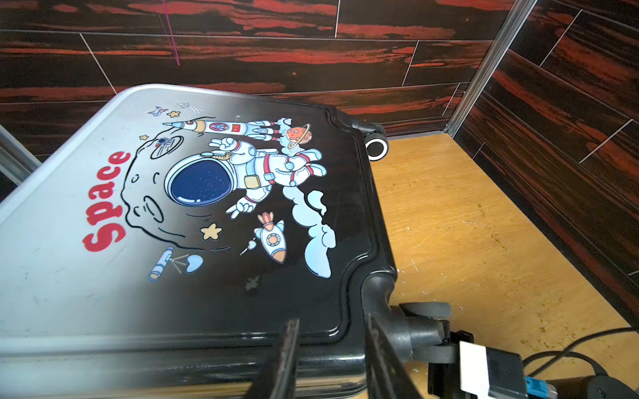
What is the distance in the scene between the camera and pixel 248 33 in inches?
17.09

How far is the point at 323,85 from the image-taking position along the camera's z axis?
0.568 metres

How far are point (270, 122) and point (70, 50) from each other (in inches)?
15.61

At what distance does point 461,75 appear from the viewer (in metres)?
0.687

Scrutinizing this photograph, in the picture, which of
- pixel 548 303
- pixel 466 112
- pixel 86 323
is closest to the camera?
pixel 86 323

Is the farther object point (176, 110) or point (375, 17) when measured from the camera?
point (375, 17)

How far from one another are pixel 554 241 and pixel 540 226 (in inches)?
1.70

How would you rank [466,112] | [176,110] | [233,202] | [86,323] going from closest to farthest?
1. [86,323]
2. [233,202]
3. [176,110]
4. [466,112]

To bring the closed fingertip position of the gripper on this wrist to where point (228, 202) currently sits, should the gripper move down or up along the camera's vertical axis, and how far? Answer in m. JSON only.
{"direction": "up", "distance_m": 0.048}

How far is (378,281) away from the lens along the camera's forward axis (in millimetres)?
183

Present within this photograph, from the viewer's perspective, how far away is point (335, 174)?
23.7cm

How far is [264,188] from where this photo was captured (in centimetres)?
20.8

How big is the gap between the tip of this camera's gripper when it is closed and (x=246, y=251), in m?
0.096

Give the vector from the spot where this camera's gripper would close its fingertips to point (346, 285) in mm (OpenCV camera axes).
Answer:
(19, 13, 80)

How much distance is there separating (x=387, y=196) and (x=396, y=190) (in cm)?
3.9

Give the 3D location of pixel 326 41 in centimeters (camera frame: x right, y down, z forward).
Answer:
(0.9, -32.5, 49.2)

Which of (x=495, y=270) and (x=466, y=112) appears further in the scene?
(x=466, y=112)

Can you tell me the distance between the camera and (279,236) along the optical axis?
182 mm

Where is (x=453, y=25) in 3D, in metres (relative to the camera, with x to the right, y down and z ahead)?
(0.333, -0.414, 0.566)

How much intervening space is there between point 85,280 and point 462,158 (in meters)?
0.860

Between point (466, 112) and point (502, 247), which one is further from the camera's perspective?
point (466, 112)

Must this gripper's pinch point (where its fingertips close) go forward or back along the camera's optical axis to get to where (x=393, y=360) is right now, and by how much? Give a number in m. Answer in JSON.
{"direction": "back", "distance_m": 0.026}

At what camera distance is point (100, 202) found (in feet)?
0.556

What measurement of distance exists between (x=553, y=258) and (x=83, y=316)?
80.8 cm

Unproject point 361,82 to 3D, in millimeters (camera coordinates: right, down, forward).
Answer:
(105, -293, 597)

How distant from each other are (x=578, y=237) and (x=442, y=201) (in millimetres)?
308

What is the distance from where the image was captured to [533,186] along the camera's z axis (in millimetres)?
604
